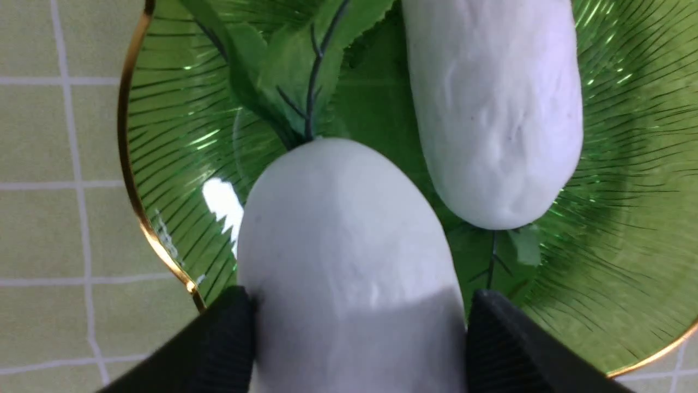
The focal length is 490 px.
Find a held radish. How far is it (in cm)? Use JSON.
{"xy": [349, 246], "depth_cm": 10.1}
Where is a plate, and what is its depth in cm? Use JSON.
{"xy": [627, 218], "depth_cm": 23.1}
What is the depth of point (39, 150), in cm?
19.3
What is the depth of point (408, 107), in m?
0.21
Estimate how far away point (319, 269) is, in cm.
10.0
